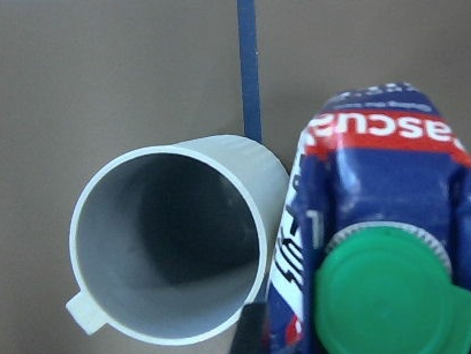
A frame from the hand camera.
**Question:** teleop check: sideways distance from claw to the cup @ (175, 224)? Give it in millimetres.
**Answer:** 90 millimetres to the left

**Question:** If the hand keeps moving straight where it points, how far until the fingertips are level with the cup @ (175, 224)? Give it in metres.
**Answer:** 0.145 metres

